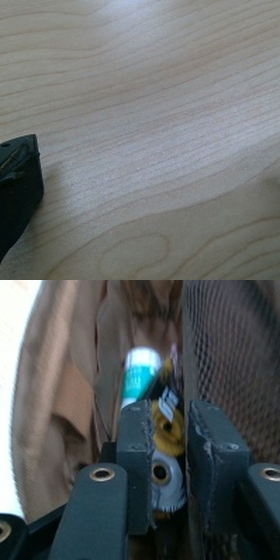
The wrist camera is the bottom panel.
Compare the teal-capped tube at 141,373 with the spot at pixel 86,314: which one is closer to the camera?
The nearer one is the spot at pixel 86,314.
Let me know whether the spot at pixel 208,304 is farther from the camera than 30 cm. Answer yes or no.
No.
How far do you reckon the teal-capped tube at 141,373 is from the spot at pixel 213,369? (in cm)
About 5.1 cm apart.
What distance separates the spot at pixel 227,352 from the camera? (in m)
I'd say 0.148 m.
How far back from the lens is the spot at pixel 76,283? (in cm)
13.1 cm.
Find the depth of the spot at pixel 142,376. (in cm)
It's roughly 18.9 cm from the lens.
